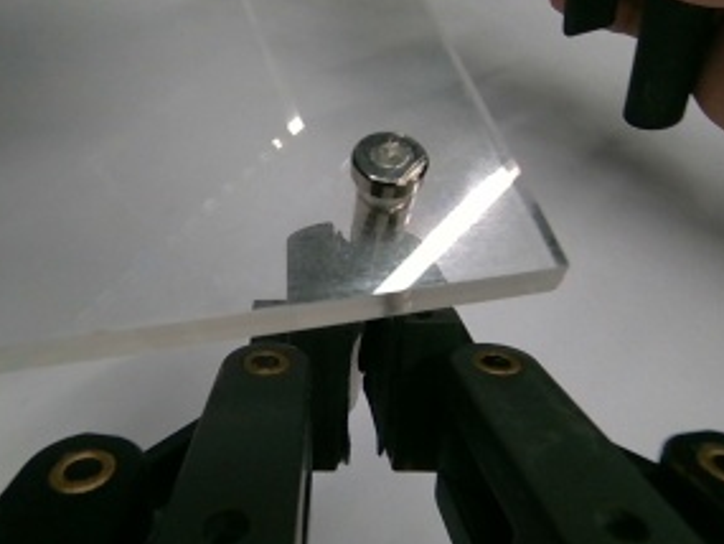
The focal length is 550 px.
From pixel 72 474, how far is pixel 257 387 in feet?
0.076

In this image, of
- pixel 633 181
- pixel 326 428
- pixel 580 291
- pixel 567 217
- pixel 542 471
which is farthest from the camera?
pixel 633 181

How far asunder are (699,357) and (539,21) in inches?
8.65

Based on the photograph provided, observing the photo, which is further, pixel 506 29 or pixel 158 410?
pixel 506 29

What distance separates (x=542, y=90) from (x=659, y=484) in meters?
0.258

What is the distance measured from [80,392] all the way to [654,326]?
195 millimetres

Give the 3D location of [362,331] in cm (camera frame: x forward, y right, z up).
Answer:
(9.6, 0.0, -1.0)

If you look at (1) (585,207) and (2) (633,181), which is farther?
(2) (633,181)

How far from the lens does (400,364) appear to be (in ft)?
0.272

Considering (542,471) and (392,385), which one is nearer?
(542,471)

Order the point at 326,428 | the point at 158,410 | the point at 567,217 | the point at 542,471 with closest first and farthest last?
the point at 542,471
the point at 326,428
the point at 158,410
the point at 567,217

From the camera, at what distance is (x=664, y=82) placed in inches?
9.88

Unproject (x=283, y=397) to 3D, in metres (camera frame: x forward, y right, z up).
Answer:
(0.068, -0.010, -0.016)

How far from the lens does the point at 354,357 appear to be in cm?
8.9

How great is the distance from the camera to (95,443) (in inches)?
2.34

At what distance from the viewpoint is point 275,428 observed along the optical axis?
0.062 m

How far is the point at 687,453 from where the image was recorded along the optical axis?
64 mm

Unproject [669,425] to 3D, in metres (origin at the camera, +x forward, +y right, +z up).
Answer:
(0.187, 0.099, -0.050)

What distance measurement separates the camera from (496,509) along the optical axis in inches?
2.75

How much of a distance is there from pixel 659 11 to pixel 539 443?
236 millimetres

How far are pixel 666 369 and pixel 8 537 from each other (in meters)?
0.208

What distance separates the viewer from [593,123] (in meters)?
0.287

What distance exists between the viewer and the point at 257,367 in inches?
2.95
